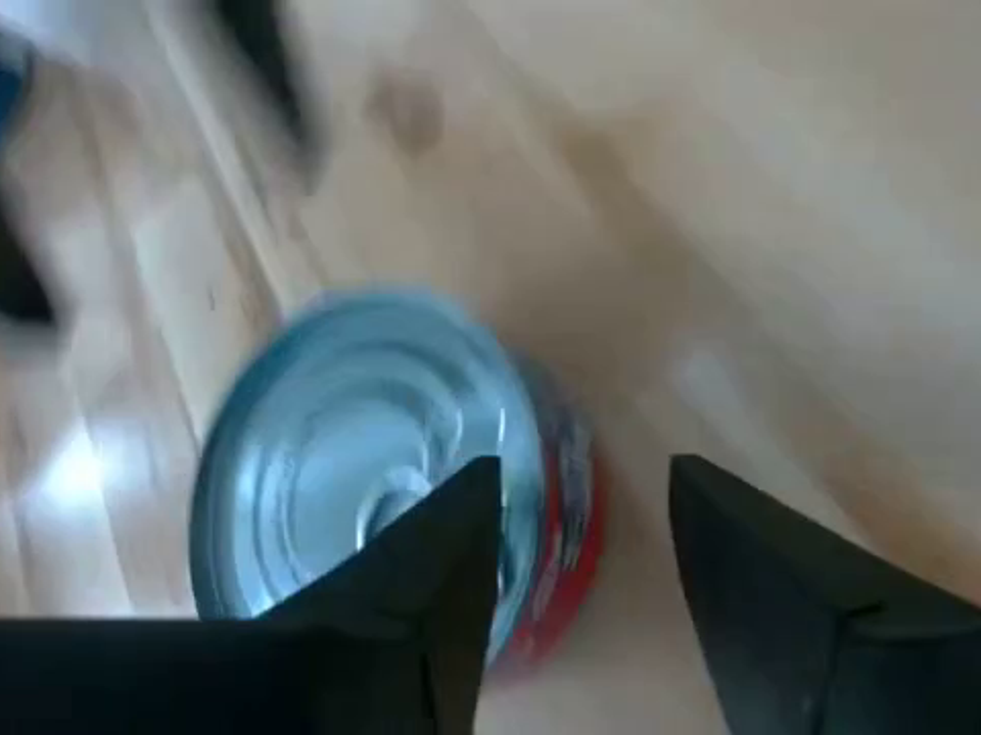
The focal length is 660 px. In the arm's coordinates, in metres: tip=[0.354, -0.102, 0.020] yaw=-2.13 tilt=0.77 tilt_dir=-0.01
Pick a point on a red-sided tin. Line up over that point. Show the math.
Red-sided tin: at (389, 480)
Going straight down, the gripper lands at: (650, 504)
Error right in the image ≈ -0.039 m
Error up in the image ≈ 0.004 m
Image right, in the arm's axes = (cos(yaw), sin(yaw)) = (cos(-2.13), sin(-2.13)) = (-0.531, -0.848)
Image up, in the arm's axes = (-sin(yaw), cos(yaw)) = (0.848, -0.531)
Move = error right * image right + error up * image up = -0.039 * (-0.531, -0.848) + 0.004 * (0.848, -0.531) = (0.024, 0.031) m
New position = tip + move = (0.354, -0.102) + (0.024, 0.031) = (0.378, -0.071) m
Length of the move = sqrt(0.024^2 + 0.031^2) = 0.039 m
Already lined up (within 0.02 m)? 0.039 >= 0.02, so no
